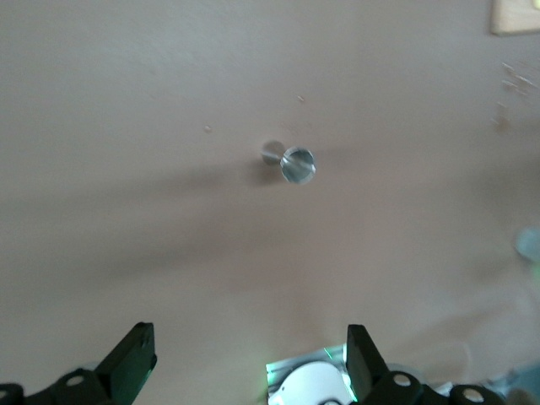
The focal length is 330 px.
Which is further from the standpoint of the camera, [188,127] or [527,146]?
[527,146]

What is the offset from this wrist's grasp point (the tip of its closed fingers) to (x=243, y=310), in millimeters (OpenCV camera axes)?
(-44, 133, 444)

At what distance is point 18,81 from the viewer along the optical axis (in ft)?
1.348

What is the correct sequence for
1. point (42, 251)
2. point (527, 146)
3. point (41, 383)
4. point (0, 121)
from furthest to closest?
point (527, 146), point (41, 383), point (42, 251), point (0, 121)

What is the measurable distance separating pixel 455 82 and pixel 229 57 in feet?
1.364

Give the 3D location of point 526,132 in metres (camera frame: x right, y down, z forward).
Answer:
(0.532, -0.154, 0.681)

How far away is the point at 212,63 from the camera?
0.470 m

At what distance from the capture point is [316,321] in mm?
667

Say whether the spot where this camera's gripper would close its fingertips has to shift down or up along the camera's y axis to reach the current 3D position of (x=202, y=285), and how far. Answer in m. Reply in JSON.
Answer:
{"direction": "down", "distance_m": 0.076}

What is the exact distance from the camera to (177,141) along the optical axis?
0.487 m

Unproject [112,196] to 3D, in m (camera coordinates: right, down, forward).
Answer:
(-0.238, -0.015, 0.484)

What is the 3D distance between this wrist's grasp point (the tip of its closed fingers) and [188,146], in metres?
0.382

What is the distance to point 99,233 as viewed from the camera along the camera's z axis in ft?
1.621

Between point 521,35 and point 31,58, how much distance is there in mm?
804

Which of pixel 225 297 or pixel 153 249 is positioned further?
pixel 225 297

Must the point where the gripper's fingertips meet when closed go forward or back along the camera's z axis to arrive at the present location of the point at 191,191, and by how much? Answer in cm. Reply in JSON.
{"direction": "forward", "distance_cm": 35.1}

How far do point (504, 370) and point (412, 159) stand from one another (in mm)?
743

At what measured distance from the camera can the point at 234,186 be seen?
0.534 metres

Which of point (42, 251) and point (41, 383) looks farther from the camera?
point (41, 383)

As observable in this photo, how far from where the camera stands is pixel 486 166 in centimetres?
67.7

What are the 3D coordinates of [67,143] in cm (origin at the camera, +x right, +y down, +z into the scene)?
(-28.3, -8.6, 44.7)

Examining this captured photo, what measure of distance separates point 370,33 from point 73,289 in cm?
62.3

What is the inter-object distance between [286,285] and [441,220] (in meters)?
0.357

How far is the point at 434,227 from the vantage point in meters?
0.685

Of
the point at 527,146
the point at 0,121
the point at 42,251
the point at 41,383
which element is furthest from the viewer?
the point at 527,146

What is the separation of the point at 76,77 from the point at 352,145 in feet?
1.408

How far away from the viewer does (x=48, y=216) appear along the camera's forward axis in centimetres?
46.6
